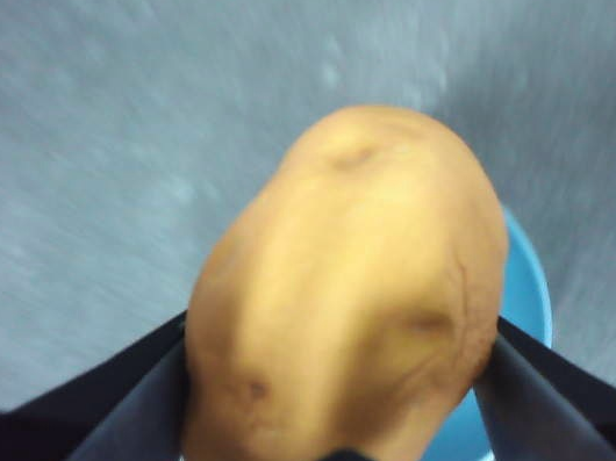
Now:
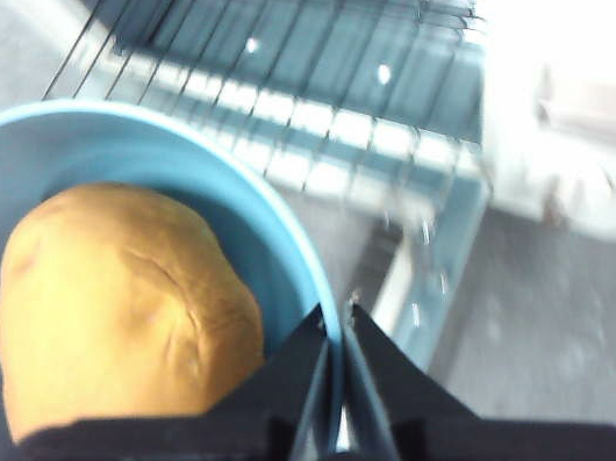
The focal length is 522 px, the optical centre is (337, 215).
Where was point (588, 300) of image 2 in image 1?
[445, 50]
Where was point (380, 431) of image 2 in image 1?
on the gripper
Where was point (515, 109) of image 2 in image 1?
out of view
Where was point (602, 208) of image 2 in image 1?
out of view
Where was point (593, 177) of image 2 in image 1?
out of view
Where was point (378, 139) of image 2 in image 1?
out of view
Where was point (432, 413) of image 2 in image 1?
on the gripper
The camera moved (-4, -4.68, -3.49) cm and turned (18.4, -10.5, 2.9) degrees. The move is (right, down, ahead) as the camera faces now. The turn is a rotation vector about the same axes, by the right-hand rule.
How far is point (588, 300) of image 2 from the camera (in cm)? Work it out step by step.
Same point in image 1: (445, 50)
Lens distortion: small
With the camera's turn undone = (445, 50) rotated by (-18.4, 10.5, -2.9) degrees = (538, 212)
Parallax in y = 212 - 300 = -88 px
Pixels from centre = 212 - 215 = -3 px
Depth = (focal length * move down - pixels from centre * move ahead) / parallax = (522 * (-4.68) - (-3) * (-3.49)) / (-88) = (-2442.96 - 10.47) / (-88) = -2453.43 / (-88) = 27.9 cm
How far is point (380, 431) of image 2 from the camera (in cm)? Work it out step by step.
Same point in image 1: it moves with the camera, so can't triangulate
Depth by eye ≈ 7.9 cm
